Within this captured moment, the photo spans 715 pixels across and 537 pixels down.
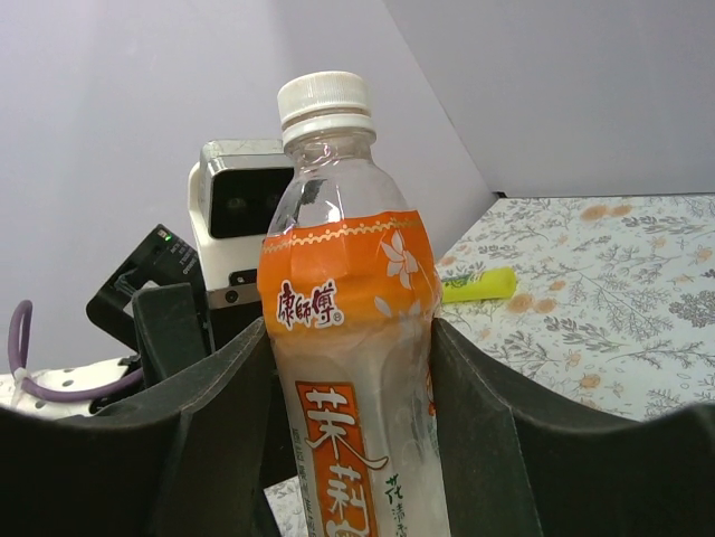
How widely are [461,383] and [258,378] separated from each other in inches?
2.10

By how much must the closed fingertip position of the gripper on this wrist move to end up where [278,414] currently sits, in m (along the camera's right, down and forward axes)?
(-0.034, 0.044, 0.046)

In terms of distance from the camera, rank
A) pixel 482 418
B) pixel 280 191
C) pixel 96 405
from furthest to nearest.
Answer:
pixel 96 405 → pixel 280 191 → pixel 482 418

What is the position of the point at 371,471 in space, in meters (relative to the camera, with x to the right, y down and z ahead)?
(0.004, 0.054, 0.119)

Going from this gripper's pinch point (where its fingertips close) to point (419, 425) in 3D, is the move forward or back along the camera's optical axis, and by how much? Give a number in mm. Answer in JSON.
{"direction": "back", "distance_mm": 22}

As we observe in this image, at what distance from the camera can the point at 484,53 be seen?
0.712 meters

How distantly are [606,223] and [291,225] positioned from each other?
651 millimetres

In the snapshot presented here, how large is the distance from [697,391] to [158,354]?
45.4cm

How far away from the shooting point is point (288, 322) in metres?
0.121

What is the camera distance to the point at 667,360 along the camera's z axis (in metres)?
0.432

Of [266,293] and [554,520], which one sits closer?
[554,520]

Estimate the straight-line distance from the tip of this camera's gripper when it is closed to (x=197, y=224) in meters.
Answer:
0.106

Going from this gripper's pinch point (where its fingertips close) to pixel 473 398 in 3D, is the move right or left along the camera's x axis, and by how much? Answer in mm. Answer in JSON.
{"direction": "right", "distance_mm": 26}

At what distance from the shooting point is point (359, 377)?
4.58 inches

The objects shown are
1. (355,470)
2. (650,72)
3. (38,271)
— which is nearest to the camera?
(355,470)

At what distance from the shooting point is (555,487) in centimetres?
5.6

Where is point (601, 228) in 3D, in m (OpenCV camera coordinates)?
(0.358, -0.065, 0.640)

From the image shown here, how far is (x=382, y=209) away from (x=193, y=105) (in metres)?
0.632

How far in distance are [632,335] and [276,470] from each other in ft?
1.437

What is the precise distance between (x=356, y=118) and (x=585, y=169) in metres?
0.705

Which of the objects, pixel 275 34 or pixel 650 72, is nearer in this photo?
pixel 650 72

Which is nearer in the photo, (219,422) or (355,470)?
(219,422)

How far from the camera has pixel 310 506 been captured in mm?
132

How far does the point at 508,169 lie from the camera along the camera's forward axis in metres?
0.852

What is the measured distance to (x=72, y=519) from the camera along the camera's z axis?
0.158 feet

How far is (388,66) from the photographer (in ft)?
2.618

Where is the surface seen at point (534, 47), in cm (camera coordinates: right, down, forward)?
(26.0, -33.2, 64.1)
